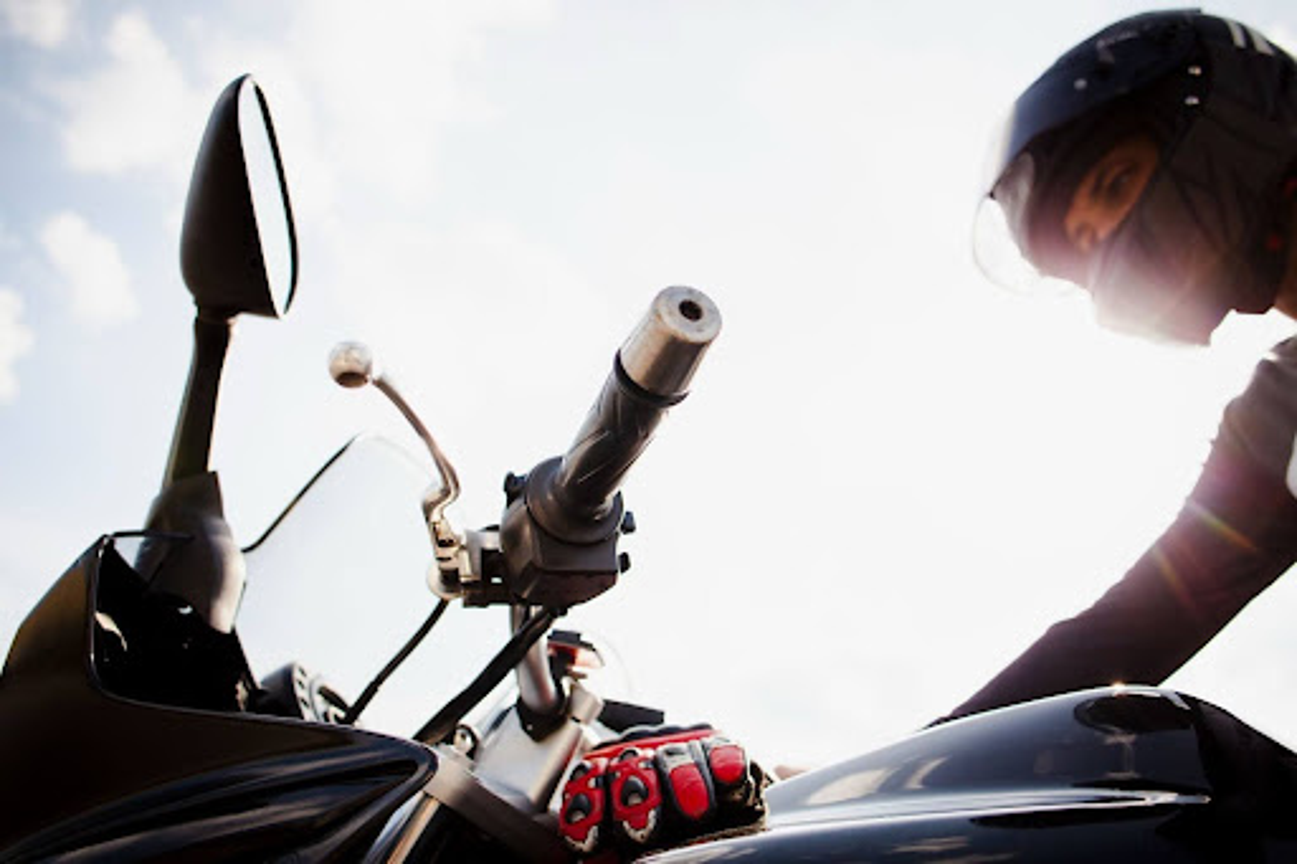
(1) Any idea how wide the handlebar grip at (x=629, y=409) is in inches? Tell me briefly.
Solution: Somewhere near 1.1 inches.
(2) how far the cable at (x=487, y=677) from the handlebar grip at (x=629, y=409)
Answer in inches. Tell me briefly.
Solution: Close to 11.0 inches.
(3) What would a ruler say the mirror mount at (x=219, y=290) is, lengthwise in inches? Tell me briefly.
Solution: 10.8 inches or so.
